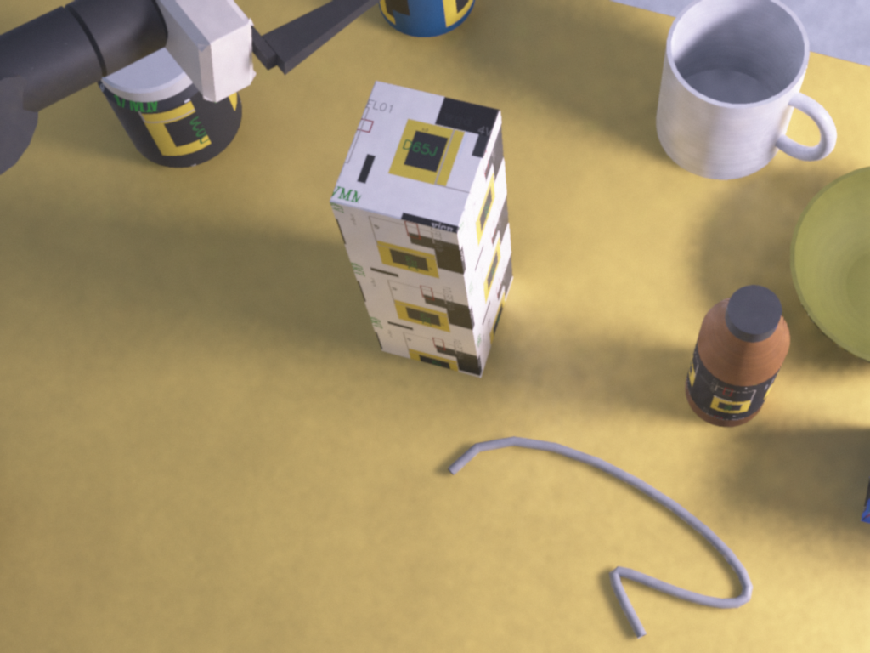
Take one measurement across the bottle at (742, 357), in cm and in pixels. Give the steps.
Physical size ≈ 5.0 cm
Opposite edges: (697, 337), (777, 373)
Apparent size = √((777 - 697)² + (373 - 337)²) = 88 px
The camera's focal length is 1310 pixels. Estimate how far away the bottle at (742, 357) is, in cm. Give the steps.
Depth = focal length · physical size / apparent size = 1310 · 5.0 / 88 = 74.4 cm
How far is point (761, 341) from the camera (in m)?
0.745
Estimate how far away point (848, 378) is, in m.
0.858
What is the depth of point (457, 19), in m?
0.970
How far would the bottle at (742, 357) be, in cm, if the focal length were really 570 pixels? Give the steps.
Depth = focal length · physical size / apparent size = 570 · 5.0 / 88 = 32.4 cm
